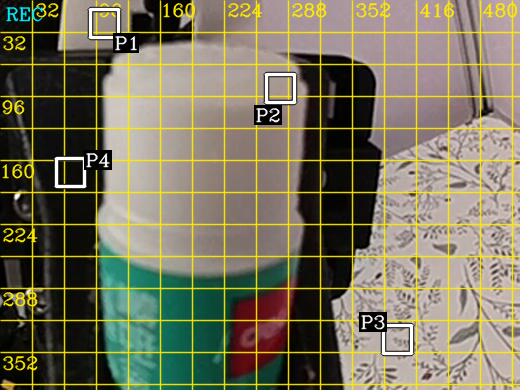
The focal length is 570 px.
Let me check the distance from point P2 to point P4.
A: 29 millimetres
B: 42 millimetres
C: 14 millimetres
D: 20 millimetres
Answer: B: 42 millimetres
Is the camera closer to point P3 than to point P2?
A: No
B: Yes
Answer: A: No
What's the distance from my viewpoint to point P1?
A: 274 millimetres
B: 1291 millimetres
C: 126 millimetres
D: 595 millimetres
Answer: C: 126 millimetres
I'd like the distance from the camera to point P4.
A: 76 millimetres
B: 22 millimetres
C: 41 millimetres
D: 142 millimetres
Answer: A: 76 millimetres
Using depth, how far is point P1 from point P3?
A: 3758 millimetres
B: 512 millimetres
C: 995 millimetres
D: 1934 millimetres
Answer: B: 512 millimetres
